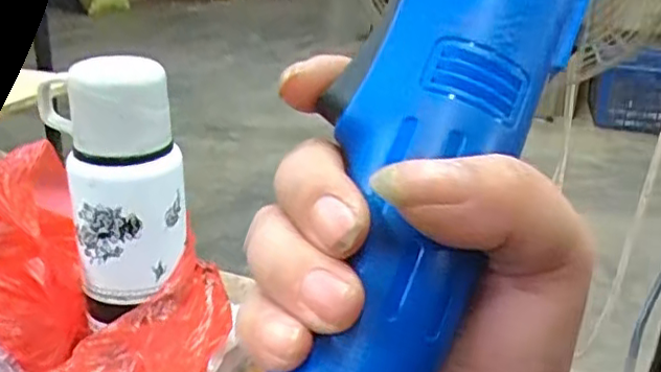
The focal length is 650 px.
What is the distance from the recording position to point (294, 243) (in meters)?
0.144

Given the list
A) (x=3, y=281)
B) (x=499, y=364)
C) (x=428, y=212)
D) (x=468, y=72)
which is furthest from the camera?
(x=3, y=281)

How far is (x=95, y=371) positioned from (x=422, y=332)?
1.098ft

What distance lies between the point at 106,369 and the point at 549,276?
35.0 centimetres

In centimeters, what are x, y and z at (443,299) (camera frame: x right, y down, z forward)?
(2.5, 2.5, 14.6)

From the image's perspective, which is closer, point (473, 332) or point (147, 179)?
point (473, 332)

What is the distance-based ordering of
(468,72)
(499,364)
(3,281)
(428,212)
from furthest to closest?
1. (3,281)
2. (468,72)
3. (499,364)
4. (428,212)

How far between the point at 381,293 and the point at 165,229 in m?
0.308

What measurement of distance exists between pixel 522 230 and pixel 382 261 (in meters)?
0.030

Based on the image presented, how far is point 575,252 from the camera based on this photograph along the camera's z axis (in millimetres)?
140

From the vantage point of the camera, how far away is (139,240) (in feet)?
1.367

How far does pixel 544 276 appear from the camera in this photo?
14.3 centimetres

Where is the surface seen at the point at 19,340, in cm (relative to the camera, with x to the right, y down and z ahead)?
(-21.8, 10.8, 45.5)

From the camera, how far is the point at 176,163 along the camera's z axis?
0.417 metres

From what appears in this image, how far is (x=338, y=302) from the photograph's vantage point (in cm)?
13.3

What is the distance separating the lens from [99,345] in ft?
1.389

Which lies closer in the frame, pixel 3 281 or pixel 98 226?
pixel 98 226

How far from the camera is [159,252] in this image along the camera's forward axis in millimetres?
427

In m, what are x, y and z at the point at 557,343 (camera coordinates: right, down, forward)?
(0.051, 0.036, 0.146)

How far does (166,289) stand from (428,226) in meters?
0.332

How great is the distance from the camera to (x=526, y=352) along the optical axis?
0.484 ft

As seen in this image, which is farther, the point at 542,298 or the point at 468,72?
the point at 468,72

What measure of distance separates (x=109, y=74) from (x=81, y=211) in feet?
0.295
